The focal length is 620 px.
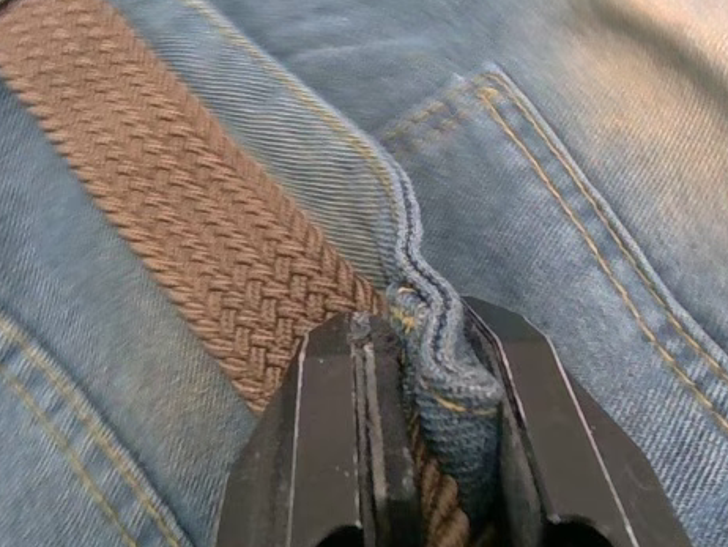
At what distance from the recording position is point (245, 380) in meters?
0.092

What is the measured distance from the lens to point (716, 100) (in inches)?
4.36

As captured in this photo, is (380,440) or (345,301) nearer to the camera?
(380,440)

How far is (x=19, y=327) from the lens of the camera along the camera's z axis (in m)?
0.111

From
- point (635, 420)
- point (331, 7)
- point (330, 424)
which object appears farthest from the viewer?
point (331, 7)

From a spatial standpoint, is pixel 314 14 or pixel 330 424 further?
pixel 314 14

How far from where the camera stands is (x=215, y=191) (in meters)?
0.106

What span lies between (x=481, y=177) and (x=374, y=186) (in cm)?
2.3

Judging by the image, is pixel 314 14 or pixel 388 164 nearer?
pixel 388 164

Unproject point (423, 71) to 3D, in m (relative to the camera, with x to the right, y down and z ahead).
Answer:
(0.012, -0.042, 0.129)

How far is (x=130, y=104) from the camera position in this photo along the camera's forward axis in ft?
0.388

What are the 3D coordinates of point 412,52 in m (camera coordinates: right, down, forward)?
(0.010, -0.047, 0.132)

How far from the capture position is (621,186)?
0.352ft

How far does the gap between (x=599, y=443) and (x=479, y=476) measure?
14 millimetres

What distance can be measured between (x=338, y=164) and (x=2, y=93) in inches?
3.12

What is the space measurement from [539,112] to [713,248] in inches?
1.56

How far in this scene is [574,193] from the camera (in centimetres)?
10.8

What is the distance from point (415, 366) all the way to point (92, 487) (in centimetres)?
6.4

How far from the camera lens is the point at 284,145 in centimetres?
11.3

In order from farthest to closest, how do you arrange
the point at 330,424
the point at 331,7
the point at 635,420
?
1. the point at 331,7
2. the point at 635,420
3. the point at 330,424

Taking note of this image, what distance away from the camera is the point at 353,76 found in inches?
5.24

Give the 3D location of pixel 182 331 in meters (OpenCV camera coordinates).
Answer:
(-0.032, 0.010, 0.108)
